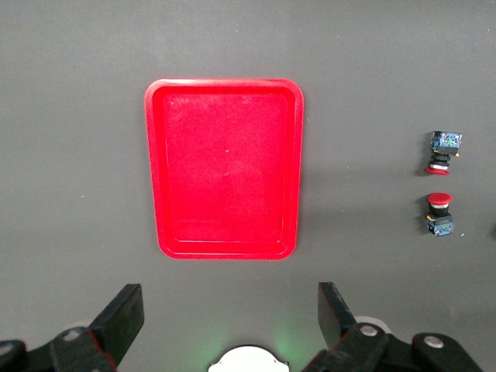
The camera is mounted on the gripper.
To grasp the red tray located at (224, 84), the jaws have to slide left.
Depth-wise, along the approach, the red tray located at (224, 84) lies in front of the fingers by 35.2 centimeters.
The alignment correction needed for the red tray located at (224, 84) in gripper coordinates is 3.3 centimeters left and 20.5 centimeters up.
